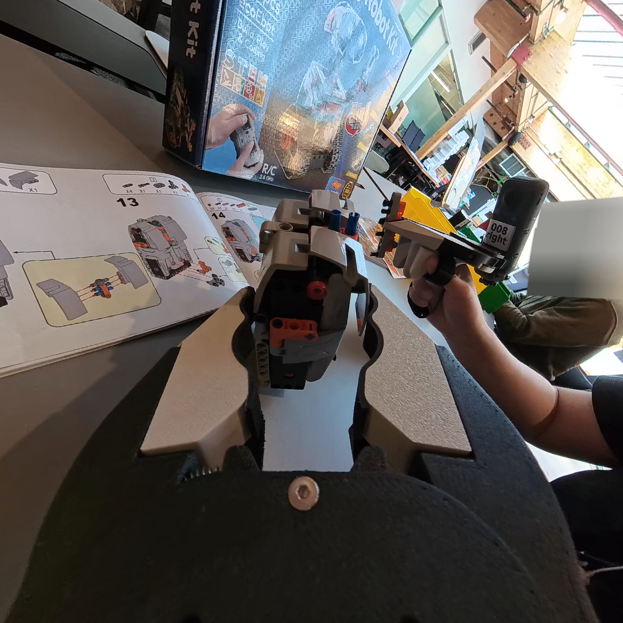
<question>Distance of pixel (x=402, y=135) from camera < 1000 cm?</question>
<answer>yes</answer>
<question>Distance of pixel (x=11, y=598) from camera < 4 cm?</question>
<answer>no</answer>
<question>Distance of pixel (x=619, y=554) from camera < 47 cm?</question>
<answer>yes</answer>
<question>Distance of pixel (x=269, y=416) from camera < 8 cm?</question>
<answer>no</answer>
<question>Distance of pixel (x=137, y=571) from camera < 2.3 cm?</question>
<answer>no</answer>
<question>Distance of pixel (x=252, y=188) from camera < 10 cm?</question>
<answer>no</answer>
